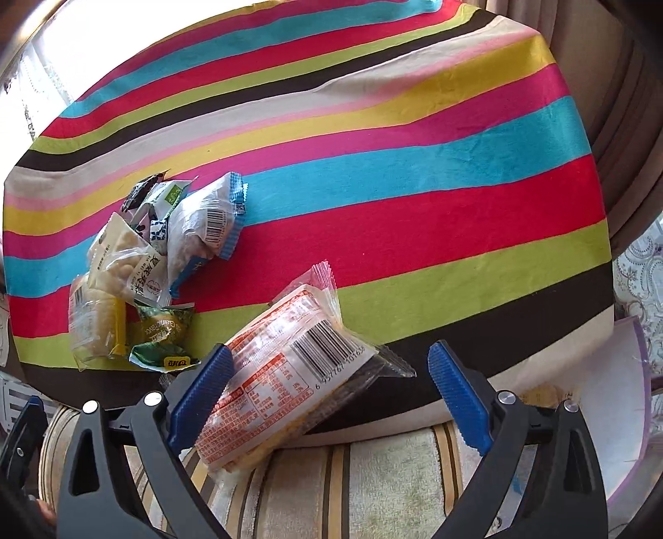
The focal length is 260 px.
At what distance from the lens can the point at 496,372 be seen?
0.14 metres

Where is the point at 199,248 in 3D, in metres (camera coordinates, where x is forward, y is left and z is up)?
(0.162, 0.094, 0.019)

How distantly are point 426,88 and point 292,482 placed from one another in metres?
0.38

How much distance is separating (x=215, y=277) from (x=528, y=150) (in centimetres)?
32.4

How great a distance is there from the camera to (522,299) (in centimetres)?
15.5

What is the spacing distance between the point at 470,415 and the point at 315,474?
0.316 ft

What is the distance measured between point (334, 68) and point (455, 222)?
1.004 ft

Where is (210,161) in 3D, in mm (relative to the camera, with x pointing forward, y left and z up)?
(248, 140, 131)

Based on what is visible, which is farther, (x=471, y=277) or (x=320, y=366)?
(x=471, y=277)

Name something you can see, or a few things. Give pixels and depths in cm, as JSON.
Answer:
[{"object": "striped tablecloth", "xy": [414, 216], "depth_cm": 19.2}, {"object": "orange-printed snack pack", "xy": [282, 390], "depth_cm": 10.4}]

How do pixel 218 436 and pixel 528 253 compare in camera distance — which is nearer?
pixel 218 436

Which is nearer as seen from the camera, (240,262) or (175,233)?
(175,233)

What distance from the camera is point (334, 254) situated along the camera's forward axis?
7.19 inches

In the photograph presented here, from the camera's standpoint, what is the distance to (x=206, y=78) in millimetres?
304

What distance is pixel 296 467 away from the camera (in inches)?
4.58

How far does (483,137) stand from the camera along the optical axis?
209 mm

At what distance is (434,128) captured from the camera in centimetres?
23.3

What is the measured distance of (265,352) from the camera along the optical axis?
0.11 metres
